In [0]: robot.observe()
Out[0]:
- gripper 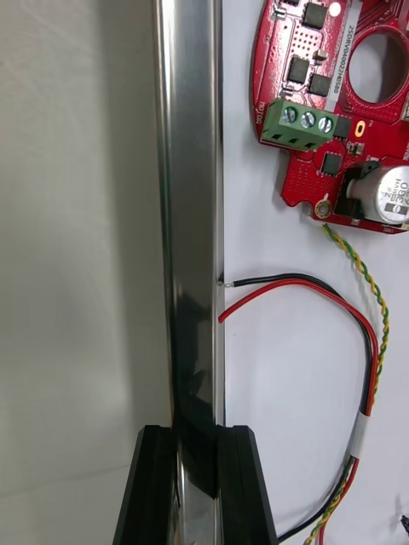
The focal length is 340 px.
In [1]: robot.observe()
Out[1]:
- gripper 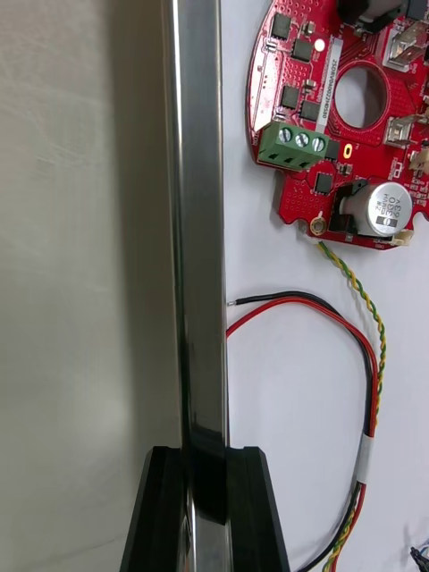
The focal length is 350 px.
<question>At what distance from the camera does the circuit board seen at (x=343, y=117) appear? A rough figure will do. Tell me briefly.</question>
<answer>It's roughly 129 mm from the lens.</answer>
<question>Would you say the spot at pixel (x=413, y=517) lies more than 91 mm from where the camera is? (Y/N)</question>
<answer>Y</answer>
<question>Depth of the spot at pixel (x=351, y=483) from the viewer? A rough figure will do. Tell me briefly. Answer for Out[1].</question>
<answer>Maybe 176 mm.</answer>
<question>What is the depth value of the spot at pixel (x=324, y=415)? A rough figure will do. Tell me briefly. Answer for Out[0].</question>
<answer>It's about 156 mm away.</answer>
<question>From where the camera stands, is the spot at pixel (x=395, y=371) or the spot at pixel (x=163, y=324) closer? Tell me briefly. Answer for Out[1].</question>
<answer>The spot at pixel (x=163, y=324) sits closer.</answer>
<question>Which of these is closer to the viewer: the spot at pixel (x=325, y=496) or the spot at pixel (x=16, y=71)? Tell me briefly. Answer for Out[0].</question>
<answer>The spot at pixel (x=16, y=71), I think.</answer>
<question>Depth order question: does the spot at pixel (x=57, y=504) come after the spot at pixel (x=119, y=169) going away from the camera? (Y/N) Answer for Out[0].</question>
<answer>Y</answer>
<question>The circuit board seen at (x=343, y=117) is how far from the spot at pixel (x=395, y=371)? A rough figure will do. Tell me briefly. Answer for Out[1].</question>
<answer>117 mm or so.</answer>
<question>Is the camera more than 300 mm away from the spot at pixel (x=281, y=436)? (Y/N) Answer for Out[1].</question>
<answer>N</answer>
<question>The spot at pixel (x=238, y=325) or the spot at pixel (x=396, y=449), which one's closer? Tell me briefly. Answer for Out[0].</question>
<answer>That would be the spot at pixel (x=238, y=325).</answer>
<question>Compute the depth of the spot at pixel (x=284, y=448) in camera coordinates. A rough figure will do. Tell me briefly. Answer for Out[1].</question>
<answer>Looks like 154 mm.</answer>
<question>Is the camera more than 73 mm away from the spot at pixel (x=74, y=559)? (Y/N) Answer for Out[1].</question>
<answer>Y</answer>
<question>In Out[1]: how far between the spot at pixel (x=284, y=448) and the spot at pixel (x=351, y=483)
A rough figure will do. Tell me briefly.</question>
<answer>roughly 53 mm</answer>
